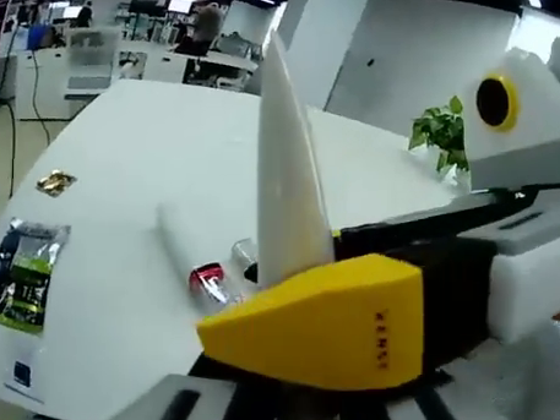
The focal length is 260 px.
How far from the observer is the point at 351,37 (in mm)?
2506

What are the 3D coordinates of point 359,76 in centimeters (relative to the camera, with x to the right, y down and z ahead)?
(106.5, -184.3, 310.6)

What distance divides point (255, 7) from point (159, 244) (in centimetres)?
561.2

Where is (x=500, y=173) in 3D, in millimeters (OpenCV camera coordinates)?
(105, -17, 90)

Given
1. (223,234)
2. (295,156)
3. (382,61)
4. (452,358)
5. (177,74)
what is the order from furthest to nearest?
(382,61)
(177,74)
(223,234)
(295,156)
(452,358)

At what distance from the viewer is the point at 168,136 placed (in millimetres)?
552

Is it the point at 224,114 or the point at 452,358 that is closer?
the point at 452,358

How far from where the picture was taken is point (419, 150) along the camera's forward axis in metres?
1.284

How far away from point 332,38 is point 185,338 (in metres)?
3.150

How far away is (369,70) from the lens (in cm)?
294.9

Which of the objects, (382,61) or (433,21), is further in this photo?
(382,61)

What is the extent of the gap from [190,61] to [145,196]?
7.978ft

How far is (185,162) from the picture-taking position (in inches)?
19.10

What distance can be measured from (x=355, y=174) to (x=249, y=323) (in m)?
0.697

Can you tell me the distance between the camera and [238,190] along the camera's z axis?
46.1 cm

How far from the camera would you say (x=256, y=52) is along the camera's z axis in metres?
3.490

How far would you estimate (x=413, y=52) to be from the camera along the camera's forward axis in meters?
2.346

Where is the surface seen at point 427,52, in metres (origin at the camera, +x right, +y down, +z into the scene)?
(1.636, -1.808, 2.191)

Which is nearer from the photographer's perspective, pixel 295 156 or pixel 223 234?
pixel 295 156

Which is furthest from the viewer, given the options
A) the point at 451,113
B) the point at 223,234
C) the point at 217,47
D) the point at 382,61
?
the point at 217,47

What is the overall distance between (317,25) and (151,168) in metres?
2.807

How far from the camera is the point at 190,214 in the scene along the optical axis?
0.372 metres

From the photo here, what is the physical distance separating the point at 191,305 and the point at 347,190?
1.476 feet
